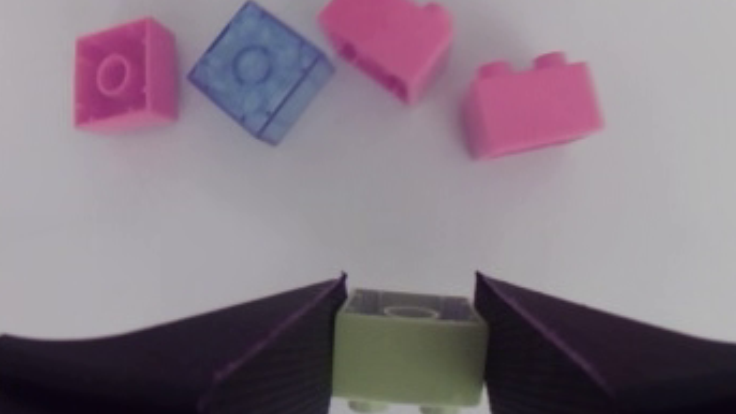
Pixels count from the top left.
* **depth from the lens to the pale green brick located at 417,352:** 89 mm
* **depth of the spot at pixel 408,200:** 149 mm
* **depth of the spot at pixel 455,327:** 88 mm
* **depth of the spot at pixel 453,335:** 88 mm
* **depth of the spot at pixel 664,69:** 140 mm
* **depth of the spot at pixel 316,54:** 133 mm
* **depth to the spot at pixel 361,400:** 93 mm
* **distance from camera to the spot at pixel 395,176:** 149 mm
